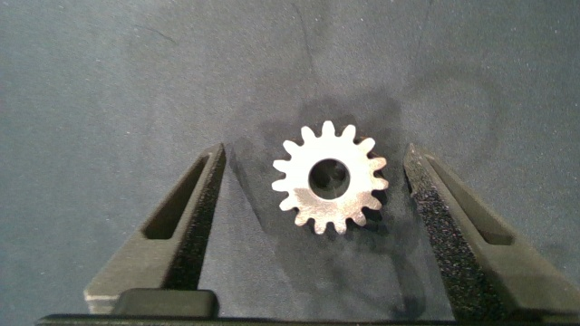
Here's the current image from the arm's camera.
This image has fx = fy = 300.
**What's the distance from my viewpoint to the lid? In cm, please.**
Not in this picture

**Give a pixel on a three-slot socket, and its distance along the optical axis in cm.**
Can't see any three-slot socket

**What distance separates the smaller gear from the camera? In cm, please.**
13

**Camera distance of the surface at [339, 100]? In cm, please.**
13

